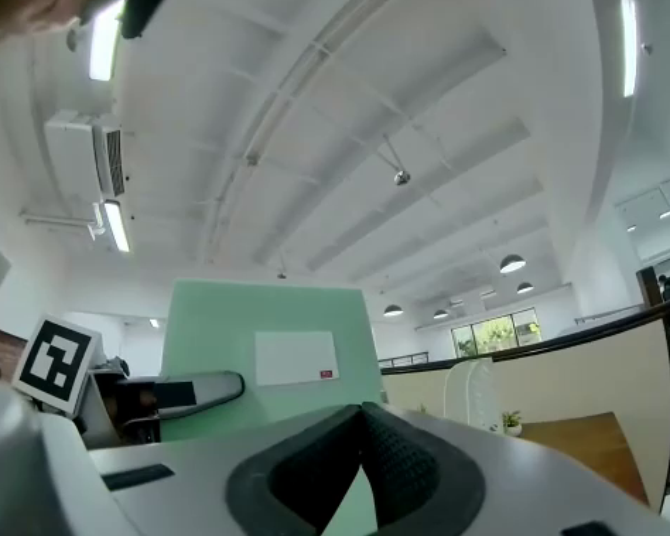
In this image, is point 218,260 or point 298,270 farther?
point 298,270

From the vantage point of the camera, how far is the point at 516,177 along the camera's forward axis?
2780 millimetres

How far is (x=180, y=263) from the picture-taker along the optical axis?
13.402 ft

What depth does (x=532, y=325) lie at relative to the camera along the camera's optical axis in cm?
437.3

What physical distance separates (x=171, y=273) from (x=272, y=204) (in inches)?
104.00

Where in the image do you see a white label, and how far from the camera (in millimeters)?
(294, 359), 220 millimeters

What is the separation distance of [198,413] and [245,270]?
497.3cm

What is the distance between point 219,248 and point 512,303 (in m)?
7.336

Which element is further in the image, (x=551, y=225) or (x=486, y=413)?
(x=551, y=225)

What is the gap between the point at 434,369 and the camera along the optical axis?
860 millimetres

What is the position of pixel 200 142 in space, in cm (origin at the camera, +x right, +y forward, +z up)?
(-160.8, 222.7, 150.8)

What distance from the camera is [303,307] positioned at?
25.8cm

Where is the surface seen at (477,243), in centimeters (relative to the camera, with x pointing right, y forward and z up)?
(327.5, 435.2, 64.8)

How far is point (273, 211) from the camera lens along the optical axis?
3595 mm

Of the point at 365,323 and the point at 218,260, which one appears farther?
the point at 218,260

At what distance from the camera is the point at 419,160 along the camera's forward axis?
9.273 feet

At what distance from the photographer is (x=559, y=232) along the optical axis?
3.189 metres

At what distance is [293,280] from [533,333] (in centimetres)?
678.0
